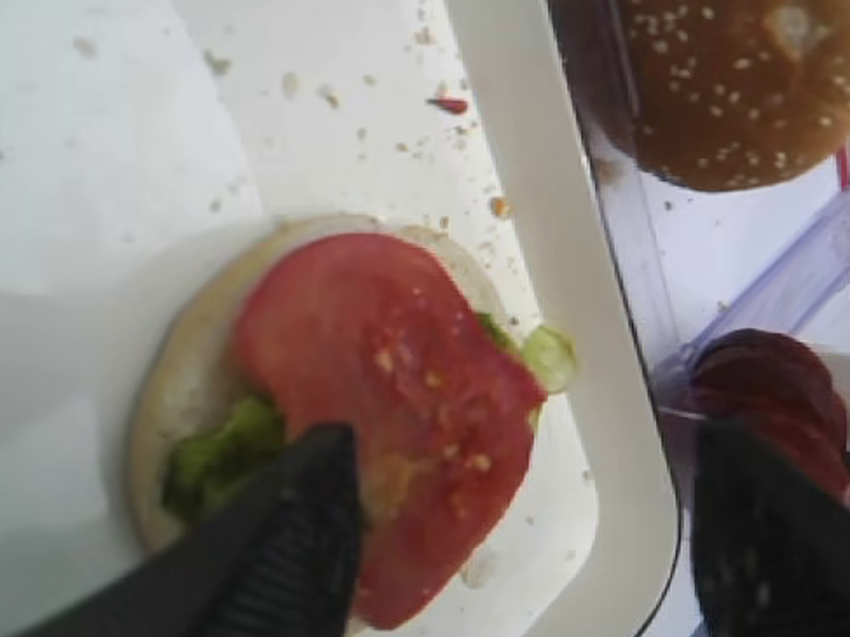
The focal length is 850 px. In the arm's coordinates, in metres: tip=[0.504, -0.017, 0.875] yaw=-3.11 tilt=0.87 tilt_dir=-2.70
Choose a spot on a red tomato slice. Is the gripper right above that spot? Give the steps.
Red tomato slice: pixel (383, 381)
Where the gripper would land: (318, 428)
Offset right in the picture ≈ 0.014 m
Offset up in the picture ≈ 0.007 m
Picture right, in the arm's axes = (cos(yaw), sin(yaw)) = (cos(-3.11), sin(-3.11)) = (-1.000, -0.032)
Picture up, in the arm's axes = (-sin(yaw), cos(yaw)) = (0.032, -1.000)
Move = offset right × picture right + offset up × picture up = 0.014 × (-1.000, -0.032) + 0.007 × (0.032, -1.000) = (-0.014, -0.007) m
Goal = tip + move = (0.504, -0.017) + (-0.014, -0.007) = (0.490, -0.024) m
Length of the move = √((-0.014)² + (-0.007)²) = 0.016 m
Lined up (within 0.02 m)? 0.016 < 0.02, so yes
